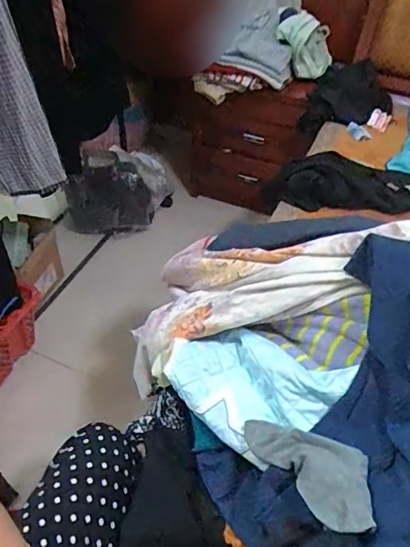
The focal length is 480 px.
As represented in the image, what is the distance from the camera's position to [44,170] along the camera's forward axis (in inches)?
41.39

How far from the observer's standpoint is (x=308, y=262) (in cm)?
67.6

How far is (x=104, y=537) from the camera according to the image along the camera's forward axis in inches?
22.50

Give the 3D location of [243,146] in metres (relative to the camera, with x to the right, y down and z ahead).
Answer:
(0.132, -0.433, 1.659)

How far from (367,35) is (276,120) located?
0.377 metres

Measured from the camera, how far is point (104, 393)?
132.7 cm

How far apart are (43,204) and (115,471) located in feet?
3.837

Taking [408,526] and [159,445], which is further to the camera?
[159,445]

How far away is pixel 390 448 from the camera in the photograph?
0.579m

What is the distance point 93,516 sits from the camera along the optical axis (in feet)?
1.882

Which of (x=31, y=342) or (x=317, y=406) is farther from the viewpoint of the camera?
(x=31, y=342)

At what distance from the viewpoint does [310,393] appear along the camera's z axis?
0.625 meters

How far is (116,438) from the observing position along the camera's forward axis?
68.0 cm

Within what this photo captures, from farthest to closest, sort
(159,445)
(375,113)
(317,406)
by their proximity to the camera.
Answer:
(375,113) > (159,445) > (317,406)

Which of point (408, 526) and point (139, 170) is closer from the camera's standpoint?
point (408, 526)

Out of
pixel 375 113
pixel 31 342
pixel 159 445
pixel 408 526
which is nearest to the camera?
pixel 408 526

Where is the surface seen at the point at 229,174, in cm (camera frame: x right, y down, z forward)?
(8.8, -35.5, 175.3)

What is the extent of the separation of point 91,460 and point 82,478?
0.081ft

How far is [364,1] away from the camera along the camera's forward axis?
1.536 m

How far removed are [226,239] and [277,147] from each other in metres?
0.882

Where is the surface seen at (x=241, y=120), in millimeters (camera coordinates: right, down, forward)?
(117, -499, 1592)

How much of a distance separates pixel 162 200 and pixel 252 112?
0.405 meters

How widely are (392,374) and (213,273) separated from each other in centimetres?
31.9
